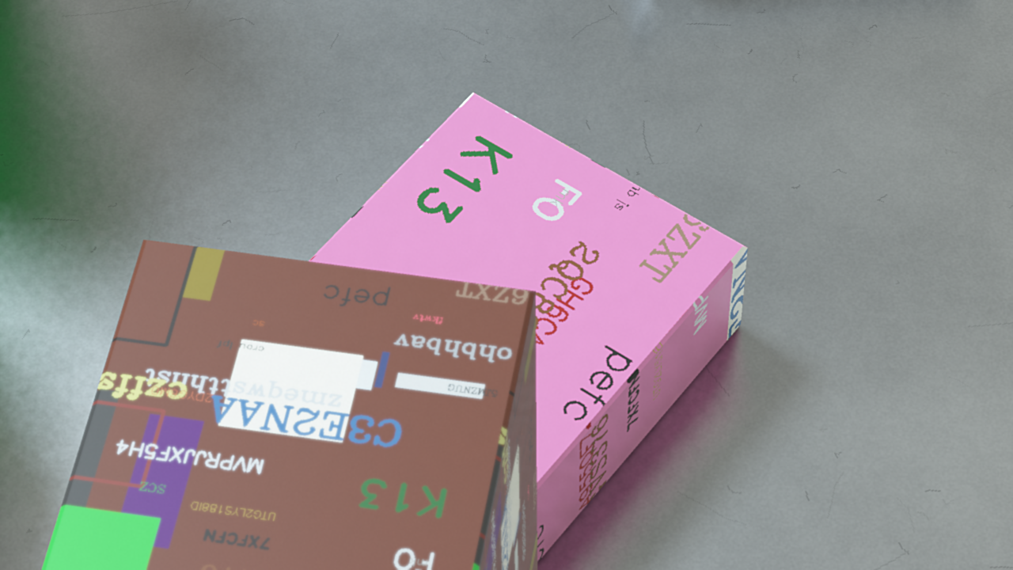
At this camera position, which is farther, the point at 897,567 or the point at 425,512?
the point at 897,567

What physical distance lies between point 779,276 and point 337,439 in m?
0.238

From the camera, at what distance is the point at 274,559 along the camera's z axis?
1.426ft

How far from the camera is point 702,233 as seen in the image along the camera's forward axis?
63.6 cm

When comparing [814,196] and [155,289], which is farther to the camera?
[814,196]

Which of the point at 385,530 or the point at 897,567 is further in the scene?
the point at 897,567

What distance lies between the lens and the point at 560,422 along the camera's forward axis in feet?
1.992

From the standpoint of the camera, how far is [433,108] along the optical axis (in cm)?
69.8

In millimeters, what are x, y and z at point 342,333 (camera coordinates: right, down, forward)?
(-26, 8, 459)

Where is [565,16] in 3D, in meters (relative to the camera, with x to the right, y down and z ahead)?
(0.014, -0.066, 0.714)

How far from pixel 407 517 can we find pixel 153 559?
3.8 cm

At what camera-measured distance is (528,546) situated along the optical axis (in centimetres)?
51.0

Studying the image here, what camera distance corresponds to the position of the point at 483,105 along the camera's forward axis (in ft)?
2.160

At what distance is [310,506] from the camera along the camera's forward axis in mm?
440

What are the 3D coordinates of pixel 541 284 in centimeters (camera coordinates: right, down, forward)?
(0.8, 0.0, 62.8)

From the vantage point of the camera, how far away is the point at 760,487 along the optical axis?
633mm

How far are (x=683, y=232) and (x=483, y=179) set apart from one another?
0.152 feet

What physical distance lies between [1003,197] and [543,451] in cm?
14.4

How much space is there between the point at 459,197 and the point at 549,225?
0.021 metres

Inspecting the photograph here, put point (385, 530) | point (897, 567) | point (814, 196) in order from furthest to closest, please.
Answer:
point (814, 196) → point (897, 567) → point (385, 530)

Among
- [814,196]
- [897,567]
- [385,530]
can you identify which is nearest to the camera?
[385,530]

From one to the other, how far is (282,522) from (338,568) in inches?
0.46

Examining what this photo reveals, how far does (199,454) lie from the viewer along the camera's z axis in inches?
17.56
